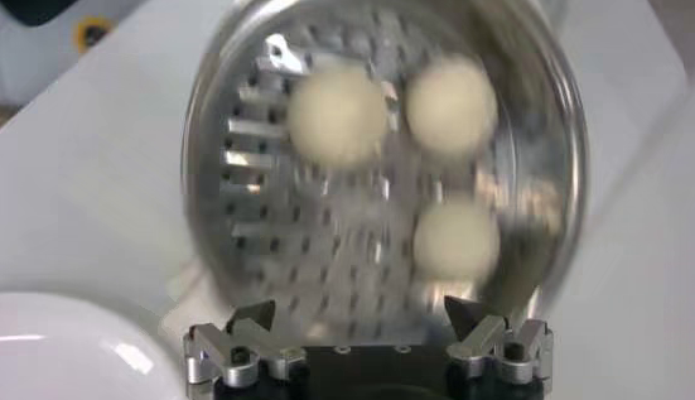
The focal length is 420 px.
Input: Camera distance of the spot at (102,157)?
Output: 39.7 cm
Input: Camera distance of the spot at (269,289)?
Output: 30.6 cm
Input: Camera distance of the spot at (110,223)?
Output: 39.9 cm
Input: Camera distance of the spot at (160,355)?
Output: 39.2 cm
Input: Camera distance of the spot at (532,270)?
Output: 34.0 cm
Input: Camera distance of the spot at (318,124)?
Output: 28.1 cm
